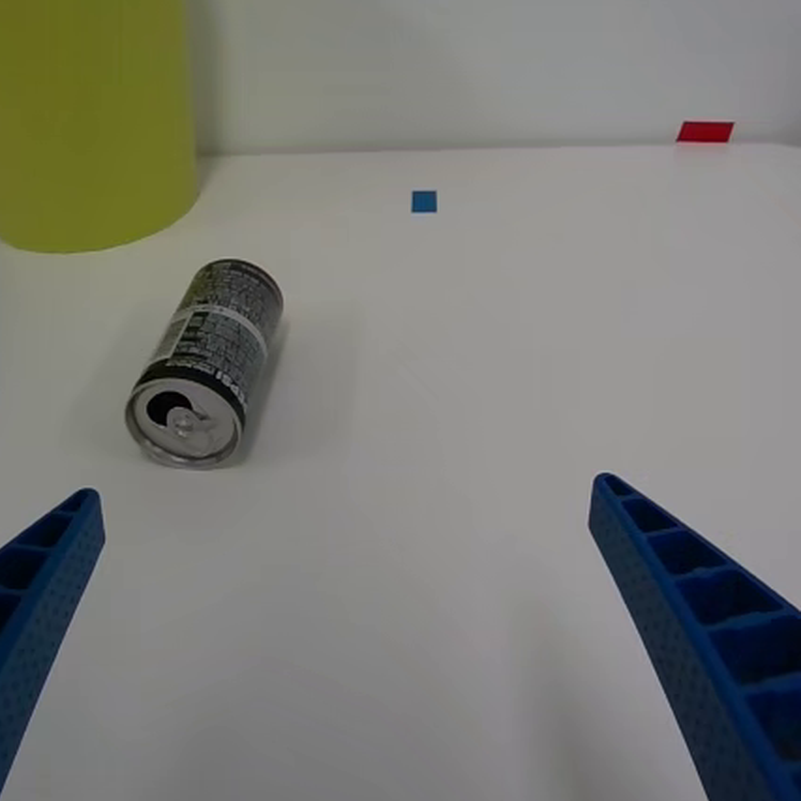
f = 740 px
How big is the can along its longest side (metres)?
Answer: 0.113
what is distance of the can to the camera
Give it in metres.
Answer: 0.324
